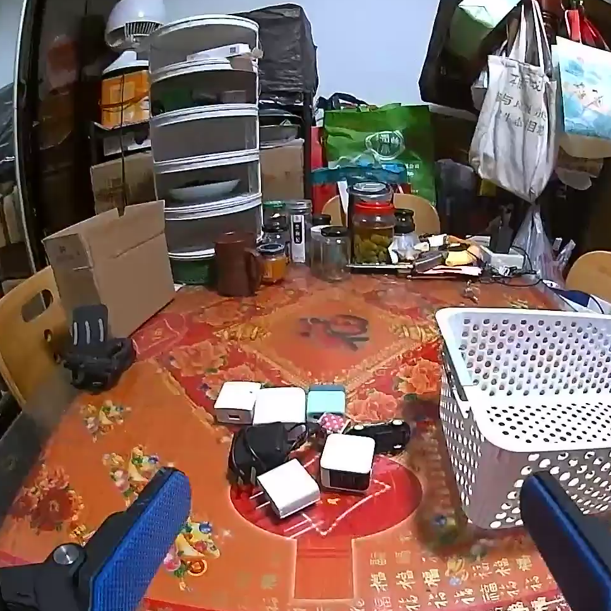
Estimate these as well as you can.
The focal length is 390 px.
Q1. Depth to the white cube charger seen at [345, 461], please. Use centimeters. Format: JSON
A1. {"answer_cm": 34.5}

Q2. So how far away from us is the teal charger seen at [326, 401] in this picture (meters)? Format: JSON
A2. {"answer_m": 0.424}

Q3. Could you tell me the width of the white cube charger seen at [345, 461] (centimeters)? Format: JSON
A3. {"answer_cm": 4.8}

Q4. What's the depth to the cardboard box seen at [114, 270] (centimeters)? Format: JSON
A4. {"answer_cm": 53.4}

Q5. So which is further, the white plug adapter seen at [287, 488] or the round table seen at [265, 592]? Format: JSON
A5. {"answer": "white plug adapter"}

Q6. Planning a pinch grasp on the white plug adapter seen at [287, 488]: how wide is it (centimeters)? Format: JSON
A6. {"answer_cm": 4.4}

